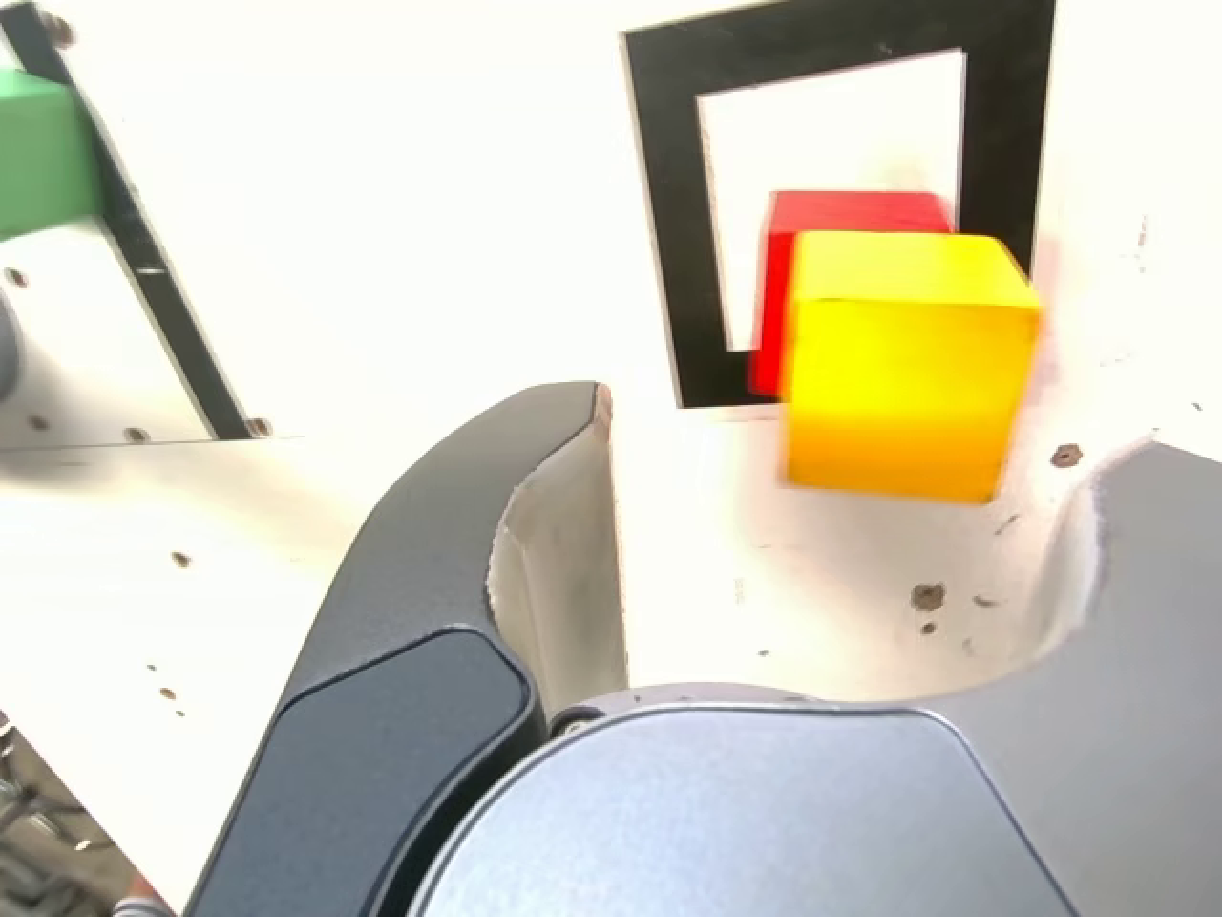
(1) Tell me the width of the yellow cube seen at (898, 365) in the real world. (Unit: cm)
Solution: 4.0
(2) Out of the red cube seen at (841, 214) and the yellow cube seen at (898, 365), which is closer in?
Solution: yellow cube
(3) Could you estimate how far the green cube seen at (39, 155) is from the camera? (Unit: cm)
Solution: 22.5
